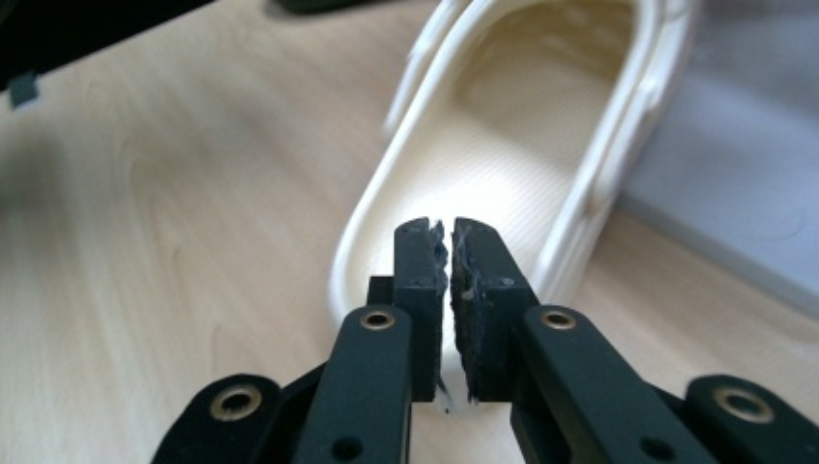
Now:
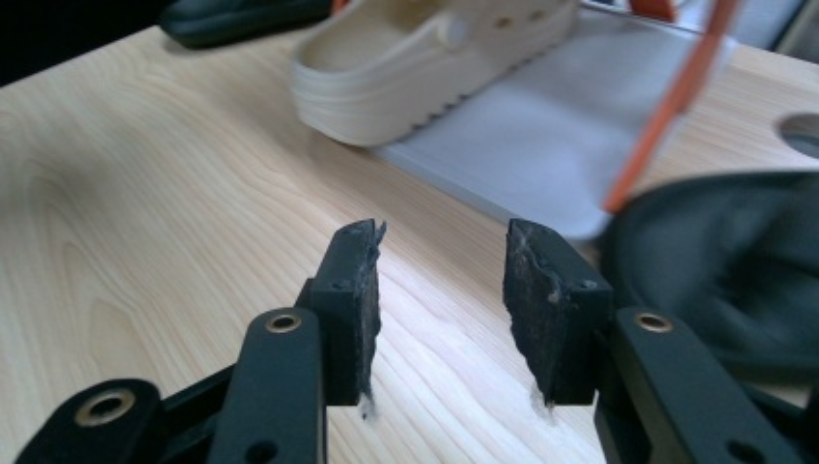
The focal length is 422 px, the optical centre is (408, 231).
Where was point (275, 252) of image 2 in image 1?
hidden
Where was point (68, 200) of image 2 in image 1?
[174, 192]
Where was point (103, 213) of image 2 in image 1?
[214, 213]
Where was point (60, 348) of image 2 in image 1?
[182, 387]
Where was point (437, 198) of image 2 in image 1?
[634, 227]
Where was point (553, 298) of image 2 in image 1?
on the gripper
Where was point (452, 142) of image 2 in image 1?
[649, 151]
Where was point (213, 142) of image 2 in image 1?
[333, 130]
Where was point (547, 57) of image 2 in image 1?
[758, 38]
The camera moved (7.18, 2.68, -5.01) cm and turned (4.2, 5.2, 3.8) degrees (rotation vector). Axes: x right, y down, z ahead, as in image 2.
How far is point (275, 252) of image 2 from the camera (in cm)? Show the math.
In image 1: hidden, so can't triangulate
Depth ≈ 24.4 cm
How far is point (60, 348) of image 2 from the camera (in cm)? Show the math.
In image 1: (182, 387)
Lens distortion: small
Corrected for the turn = (182, 387) rotated by (-4.2, -5.2, -3.8) degrees = (135, 451)
Parallax in y = 451 - 348 = 103 px
Pixels from centre = 451 - 231 = 220 px
Depth = (focal length × move down - pixels from centre × move ahead) / parallax = (422 × 2.68 - 220 × (-5.01)) / 103 = (1130.96 - (-1102.2)) / 103 = 2233.16 / 103 = 21.7 cm
